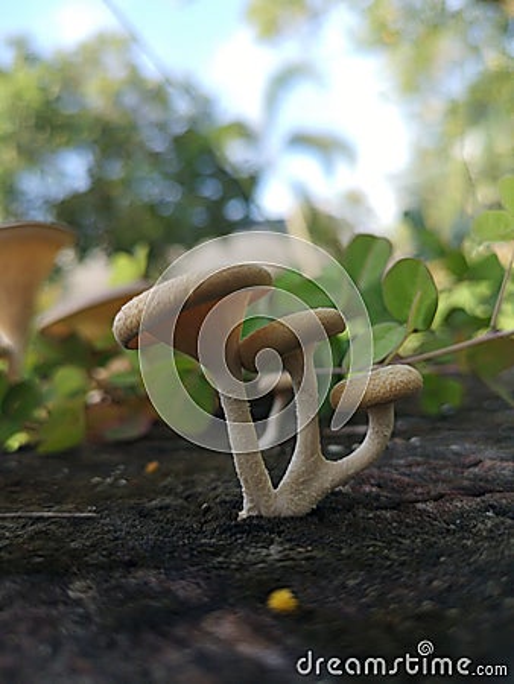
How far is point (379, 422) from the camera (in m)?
0.11
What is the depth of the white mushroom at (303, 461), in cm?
11.1
